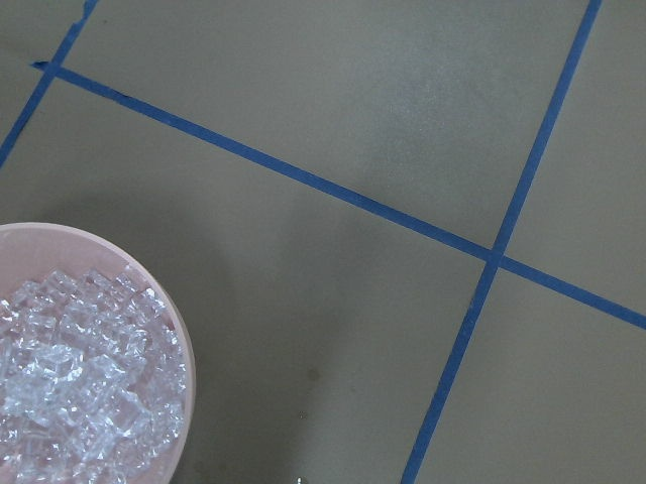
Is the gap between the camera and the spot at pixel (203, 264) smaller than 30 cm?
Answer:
No.
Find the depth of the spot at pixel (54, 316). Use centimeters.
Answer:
The spot at pixel (54, 316) sits about 32.9 cm away.
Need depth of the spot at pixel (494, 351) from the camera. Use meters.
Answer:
The depth is 0.360 m.
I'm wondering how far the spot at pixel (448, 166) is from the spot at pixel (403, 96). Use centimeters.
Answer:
Roughly 7.1 cm.
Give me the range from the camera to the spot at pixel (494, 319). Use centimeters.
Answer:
36.4 cm from the camera.
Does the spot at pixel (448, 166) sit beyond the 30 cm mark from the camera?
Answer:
Yes.
